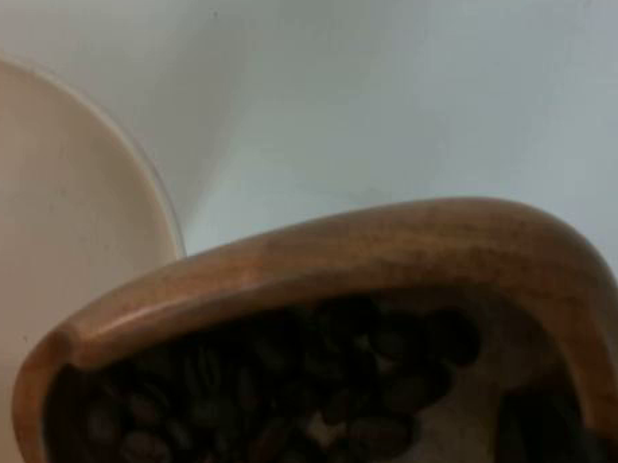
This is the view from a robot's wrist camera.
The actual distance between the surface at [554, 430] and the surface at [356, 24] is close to 0.299 meters.
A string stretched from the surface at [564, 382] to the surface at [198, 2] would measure 0.313 meters.
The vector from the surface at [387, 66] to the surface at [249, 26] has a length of 0.066 meters.
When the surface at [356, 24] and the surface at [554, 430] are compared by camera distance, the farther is the surface at [356, 24].
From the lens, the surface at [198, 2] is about 0.382 meters away.
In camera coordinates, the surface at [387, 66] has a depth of 0.374 meters.
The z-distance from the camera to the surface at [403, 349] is 0.114 meters.
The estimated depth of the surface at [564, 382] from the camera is 0.110 meters.
